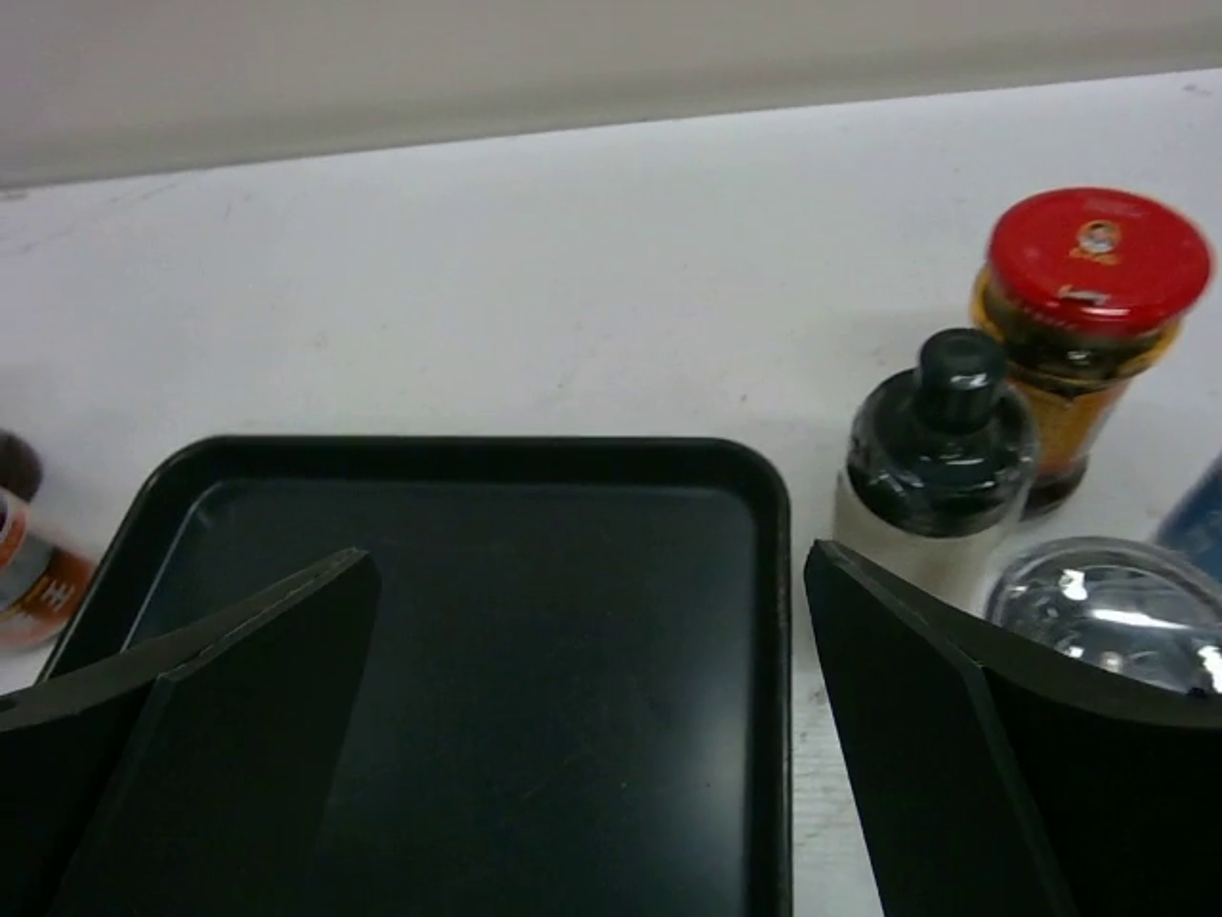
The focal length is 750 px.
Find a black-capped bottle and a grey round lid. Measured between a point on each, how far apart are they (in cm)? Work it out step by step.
Black-capped bottle: at (944, 449), depth: about 23.3 cm
Grey round lid: at (1121, 606), depth: about 18.3 cm
Difference across the image: about 4.5 cm
Depth difference = 23.3 - 18.3 = 5.0 cm
Straight-line distance = sqrt(difference across the image^2 + depth difference^2) = sqrt(4.5^2 + 5.0^2) = 6.7 cm
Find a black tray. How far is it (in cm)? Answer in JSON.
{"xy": [566, 746], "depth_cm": 31.5}
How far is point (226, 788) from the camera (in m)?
0.092
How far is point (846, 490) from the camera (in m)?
0.267
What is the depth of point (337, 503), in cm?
40.5
